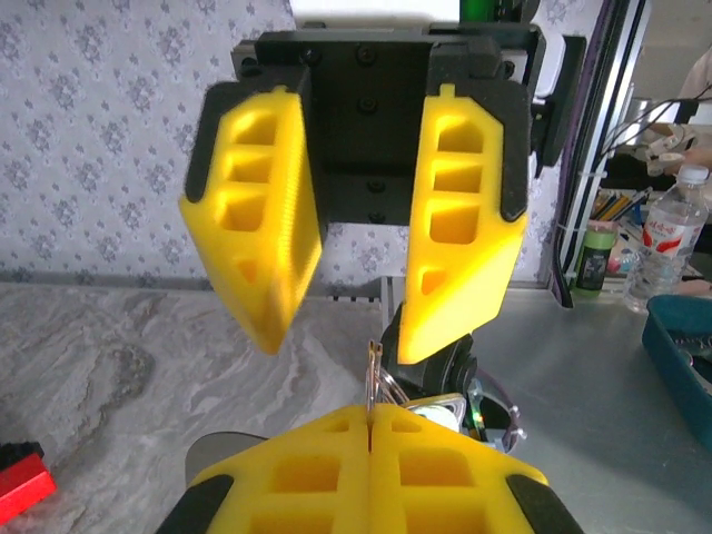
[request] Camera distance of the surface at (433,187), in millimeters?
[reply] 105 mm.
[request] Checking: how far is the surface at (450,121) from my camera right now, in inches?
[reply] 4.2 in.
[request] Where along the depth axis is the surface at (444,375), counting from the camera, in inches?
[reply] 15.3 in.
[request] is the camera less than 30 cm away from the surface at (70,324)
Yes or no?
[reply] No.
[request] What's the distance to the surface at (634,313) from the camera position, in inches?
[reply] 26.8 in.
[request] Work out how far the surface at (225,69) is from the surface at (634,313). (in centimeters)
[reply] 72.1 cm.
